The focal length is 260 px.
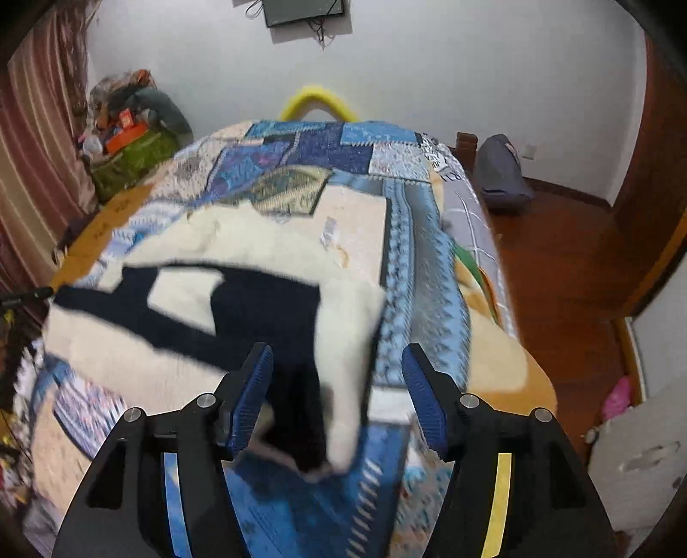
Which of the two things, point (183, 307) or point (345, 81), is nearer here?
point (183, 307)

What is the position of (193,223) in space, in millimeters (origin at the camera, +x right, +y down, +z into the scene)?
(-198, -85, 324)

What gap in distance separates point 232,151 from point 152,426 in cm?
72.8

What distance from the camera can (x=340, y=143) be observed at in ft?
1.880

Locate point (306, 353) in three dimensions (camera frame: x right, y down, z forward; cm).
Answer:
(-2.1, 4.9, 18.7)

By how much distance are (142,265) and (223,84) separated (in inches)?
55.89

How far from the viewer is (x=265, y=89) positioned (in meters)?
1.132

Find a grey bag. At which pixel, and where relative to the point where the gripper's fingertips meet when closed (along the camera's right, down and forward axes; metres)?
(500, 172), offset (0.791, -0.577, 0.881)

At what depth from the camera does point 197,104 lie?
119.6 centimetres

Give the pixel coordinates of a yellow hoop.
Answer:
(317, 96)

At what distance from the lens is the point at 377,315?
0.227 m

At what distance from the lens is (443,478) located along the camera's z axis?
0.507 feet

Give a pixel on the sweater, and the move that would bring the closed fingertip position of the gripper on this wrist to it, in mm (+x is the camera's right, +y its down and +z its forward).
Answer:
(241,275), offset (-95, -46, 124)

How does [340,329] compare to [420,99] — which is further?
[420,99]

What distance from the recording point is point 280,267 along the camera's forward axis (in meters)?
0.256

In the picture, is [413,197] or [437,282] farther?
[413,197]

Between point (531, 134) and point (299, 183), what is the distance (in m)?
1.514

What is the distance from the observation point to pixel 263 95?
1.162m

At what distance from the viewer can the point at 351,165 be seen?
0.513 meters

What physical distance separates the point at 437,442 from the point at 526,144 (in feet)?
5.611

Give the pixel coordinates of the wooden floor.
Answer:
(567, 266)
